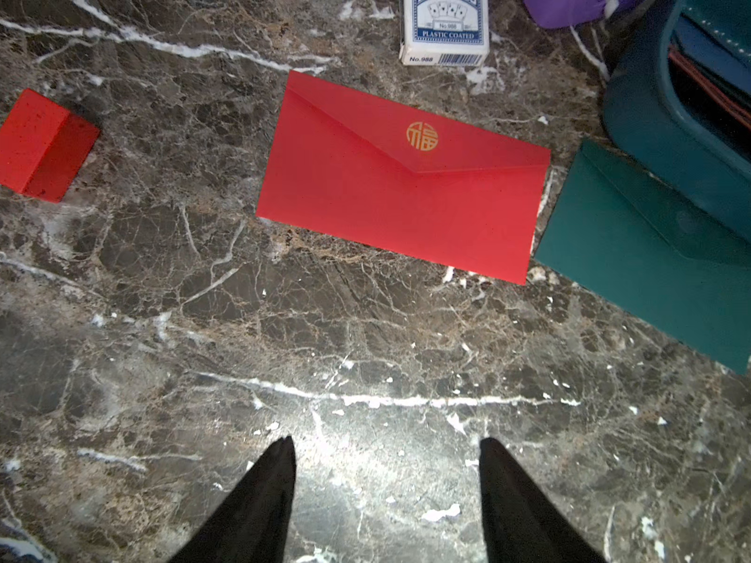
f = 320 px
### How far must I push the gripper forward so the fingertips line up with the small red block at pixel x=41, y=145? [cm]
That'd be 15.0 centimetres.

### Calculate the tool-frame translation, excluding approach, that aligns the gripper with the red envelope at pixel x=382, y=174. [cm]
In the gripper's own frame, pointing the fingers straight at the red envelope at pixel x=382, y=174 calls for a shift of 0.3 centimetres right and 4.0 centimetres up.

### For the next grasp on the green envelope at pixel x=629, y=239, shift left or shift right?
It's right for the green envelope at pixel x=629, y=239.

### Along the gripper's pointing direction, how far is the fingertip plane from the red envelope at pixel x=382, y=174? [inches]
The red envelope at pixel x=382, y=174: 7.7 inches.

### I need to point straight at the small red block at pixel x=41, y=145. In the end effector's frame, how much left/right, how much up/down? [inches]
It's 8.4 inches left and 2.6 inches up in the gripper's frame.

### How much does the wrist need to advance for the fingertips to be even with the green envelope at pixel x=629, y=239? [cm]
It's 19.3 centimetres.

